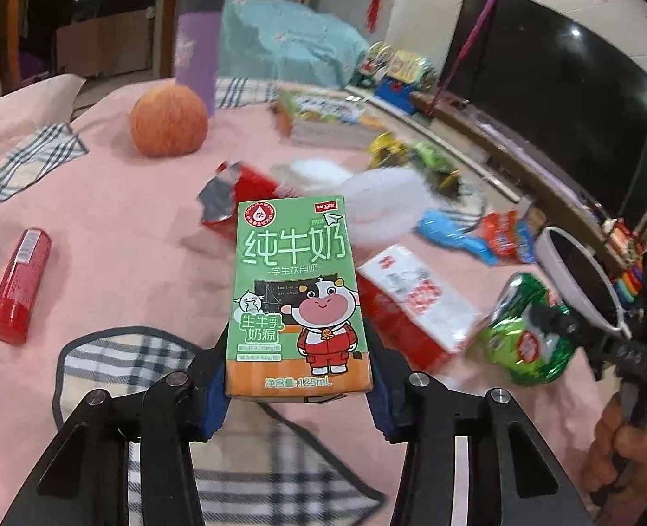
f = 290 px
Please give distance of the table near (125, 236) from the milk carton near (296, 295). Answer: about 16.8 centimeters
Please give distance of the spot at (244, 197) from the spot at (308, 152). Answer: about 20.3 centimeters
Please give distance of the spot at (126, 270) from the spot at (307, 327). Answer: about 14.9 centimeters
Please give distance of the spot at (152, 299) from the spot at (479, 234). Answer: about 34.0 centimeters
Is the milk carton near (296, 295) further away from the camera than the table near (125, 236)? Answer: no
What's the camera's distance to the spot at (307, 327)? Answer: about 9.7 centimeters
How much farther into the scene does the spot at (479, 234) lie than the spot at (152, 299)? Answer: about 15.0 centimeters
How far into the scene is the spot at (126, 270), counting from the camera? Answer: about 16.6 centimeters
